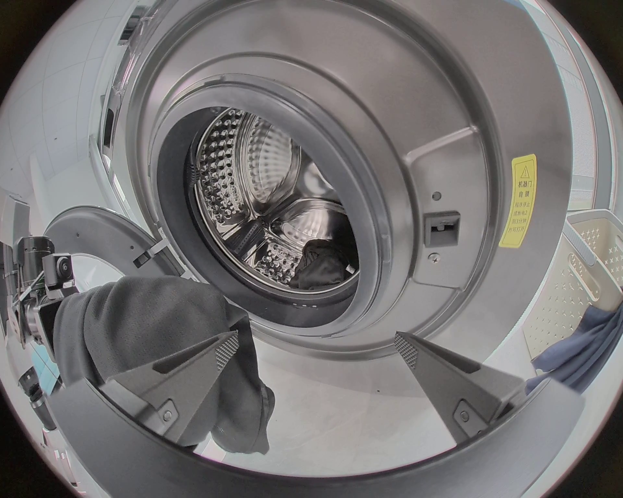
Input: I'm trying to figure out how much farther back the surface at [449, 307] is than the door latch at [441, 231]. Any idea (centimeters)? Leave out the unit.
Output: 2.3
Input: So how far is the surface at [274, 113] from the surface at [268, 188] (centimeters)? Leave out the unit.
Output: 40.5
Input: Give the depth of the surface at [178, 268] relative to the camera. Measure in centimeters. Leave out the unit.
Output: 27.3
